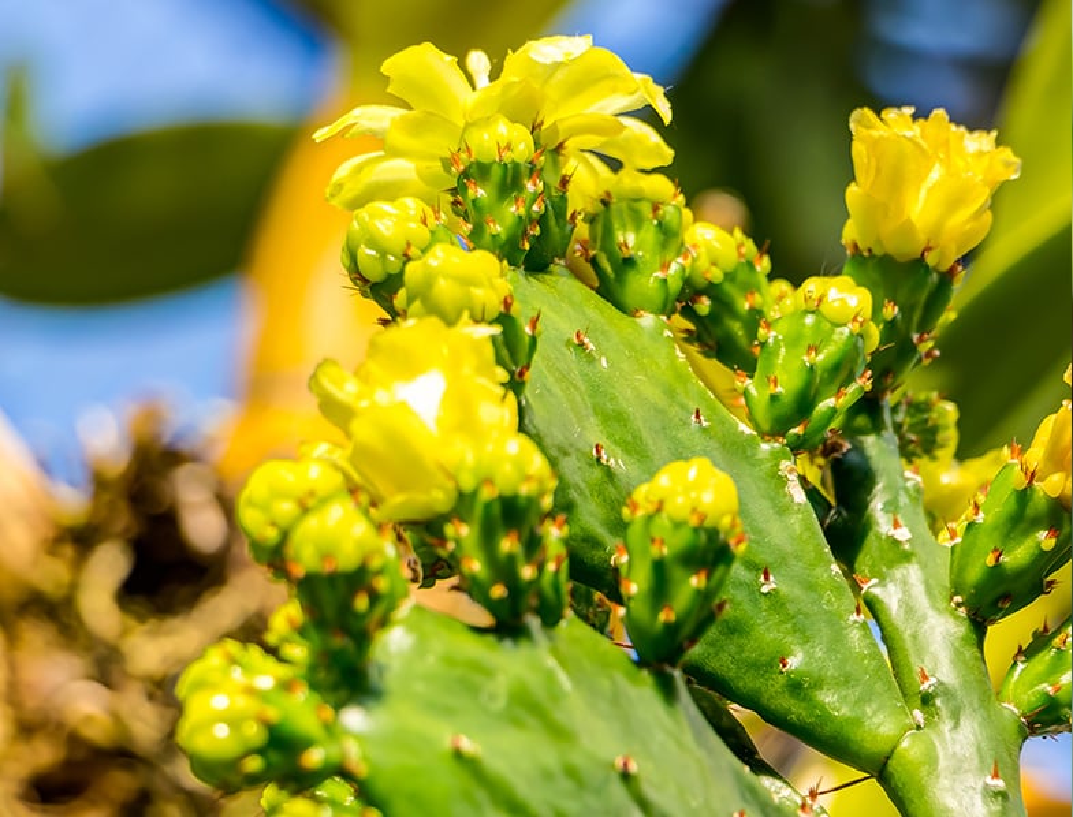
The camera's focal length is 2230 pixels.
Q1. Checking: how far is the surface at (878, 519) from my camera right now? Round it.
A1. 0.45 m

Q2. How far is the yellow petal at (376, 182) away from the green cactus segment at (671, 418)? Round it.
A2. 0.08 m

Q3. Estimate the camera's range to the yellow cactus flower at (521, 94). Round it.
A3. 0.43 m

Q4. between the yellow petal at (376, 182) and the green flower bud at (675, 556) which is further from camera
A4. the yellow petal

